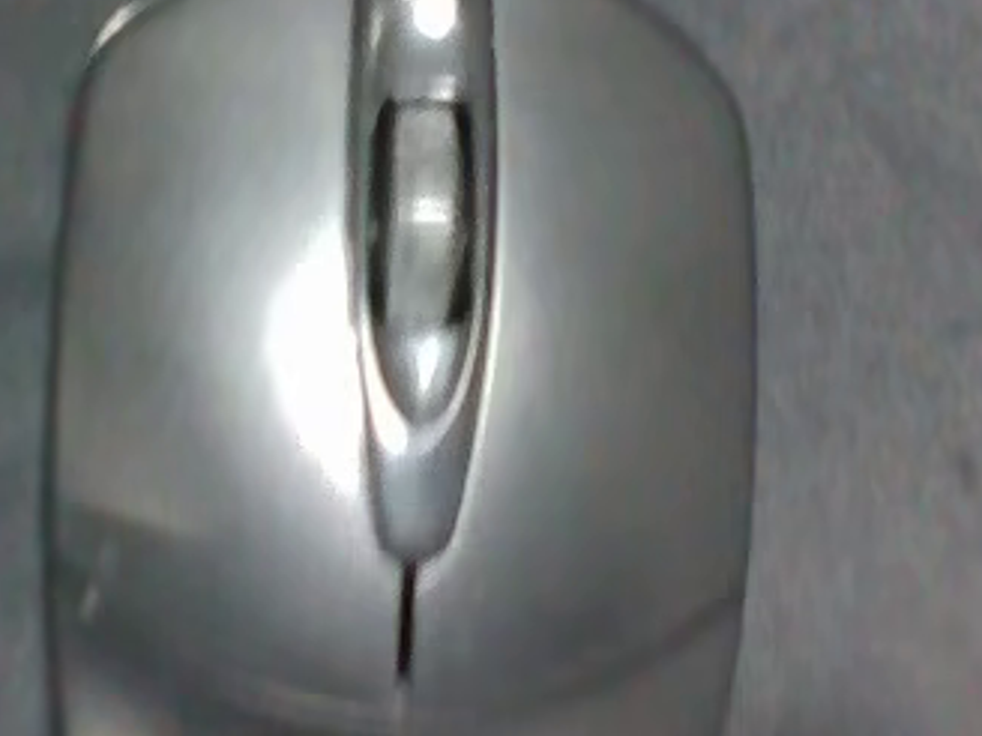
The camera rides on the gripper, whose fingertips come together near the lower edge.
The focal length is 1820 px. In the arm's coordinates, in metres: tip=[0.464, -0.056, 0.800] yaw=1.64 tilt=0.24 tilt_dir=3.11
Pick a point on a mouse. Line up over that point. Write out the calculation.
Mouse: at (399, 414)
Spot straight below the gripper: (319, 616)
Offset right in the image: about 0.006 m
Offset up in the image: about 0.016 m
Image right, in the arm's axes = (cos(yaw), sin(yaw)) = (cos(1.64), sin(1.64)) = (-0.069, 0.998)
Image up, in the arm's axes = (-sin(yaw), cos(yaw)) = (-0.998, -0.069)
Move = offset right * image right + offset up * image up = 0.006 * (-0.069, 0.998) + 0.016 * (-0.998, -0.069) = (-0.016, 0.005) m
New position = tip + move = (0.464, -0.056) + (-0.016, 0.005) = (0.448, -0.051) m
Length of the move = sqrt((-0.016)^2 + 0.005^2) = 0.017 m
Lined up already (within 0.02 m)? 0.017 < 0.02, so yes
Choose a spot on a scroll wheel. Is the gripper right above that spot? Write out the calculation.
Scroll wheel: at (420, 270)
Spot straight below the gripper: (319, 616)
Offset right in the image: about 0.008 m
Offset up in the image: about 0.027 m
Image right, in the arm's axes = (cos(yaw), sin(yaw)) = (cos(1.64), sin(1.64)) = (-0.069, 0.998)
Image up, in the arm's axes = (-sin(yaw), cos(yaw)) = (-0.998, -0.069)
Move = offset right * image right + offset up * image up = 0.008 * (-0.069, 0.998) + 0.027 * (-0.998, -0.069) = (-0.027, 0.006) m
New position = tip + move = (0.464, -0.056) + (-0.027, 0.006) = (0.437, -0.050) m
Length of the move = sqrt((-0.027)^2 + 0.006^2) = 0.028 m
Lined up (within 0.02 m)? 0.028 >= 0.02, so no
